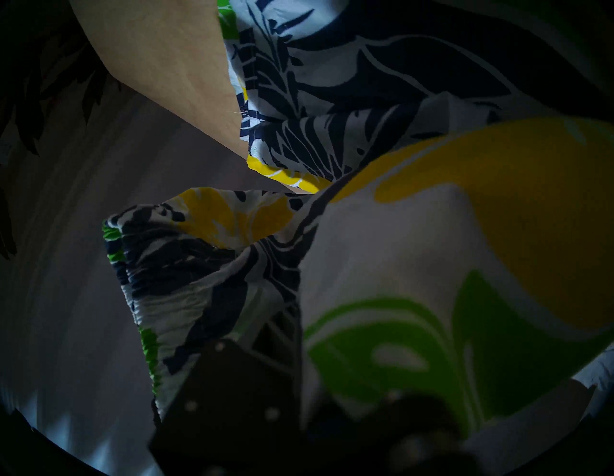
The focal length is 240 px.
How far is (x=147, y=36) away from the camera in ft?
0.53

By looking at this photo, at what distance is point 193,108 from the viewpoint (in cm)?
26.4

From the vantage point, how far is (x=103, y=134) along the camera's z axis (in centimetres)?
70.3

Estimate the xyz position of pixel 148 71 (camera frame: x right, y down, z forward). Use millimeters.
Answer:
(-177, -189, 226)

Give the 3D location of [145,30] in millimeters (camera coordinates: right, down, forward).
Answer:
(-136, -178, 154)

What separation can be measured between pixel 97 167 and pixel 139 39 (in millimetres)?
772

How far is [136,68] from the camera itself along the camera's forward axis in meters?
0.23

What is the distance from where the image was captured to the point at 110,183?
2.329ft

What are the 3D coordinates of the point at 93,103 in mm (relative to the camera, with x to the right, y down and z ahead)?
(-716, -452, 631)

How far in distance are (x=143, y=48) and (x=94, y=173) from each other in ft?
2.51

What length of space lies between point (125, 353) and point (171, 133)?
78.0 cm

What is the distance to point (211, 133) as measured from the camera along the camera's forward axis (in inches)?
12.11

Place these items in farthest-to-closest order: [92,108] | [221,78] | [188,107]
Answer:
[92,108]
[188,107]
[221,78]

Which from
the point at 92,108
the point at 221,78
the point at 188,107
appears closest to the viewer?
the point at 221,78

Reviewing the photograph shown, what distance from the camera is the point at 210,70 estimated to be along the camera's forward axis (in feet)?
0.58

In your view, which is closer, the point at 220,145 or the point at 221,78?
the point at 221,78

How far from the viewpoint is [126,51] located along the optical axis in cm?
20.1

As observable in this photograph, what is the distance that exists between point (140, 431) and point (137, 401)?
160 millimetres

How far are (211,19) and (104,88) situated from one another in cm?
89.3

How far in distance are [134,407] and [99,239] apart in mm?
630

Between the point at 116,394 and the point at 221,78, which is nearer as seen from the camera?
the point at 221,78

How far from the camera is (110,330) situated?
69.6 cm
